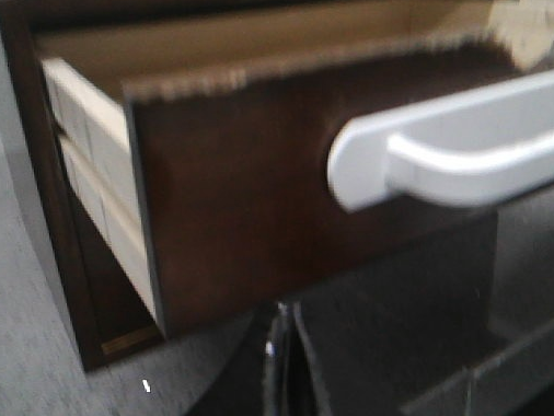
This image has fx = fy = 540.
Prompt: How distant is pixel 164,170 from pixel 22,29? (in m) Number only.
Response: 0.143

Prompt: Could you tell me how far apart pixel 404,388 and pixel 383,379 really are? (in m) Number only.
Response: 0.012

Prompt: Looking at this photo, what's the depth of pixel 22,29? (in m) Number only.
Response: 0.238

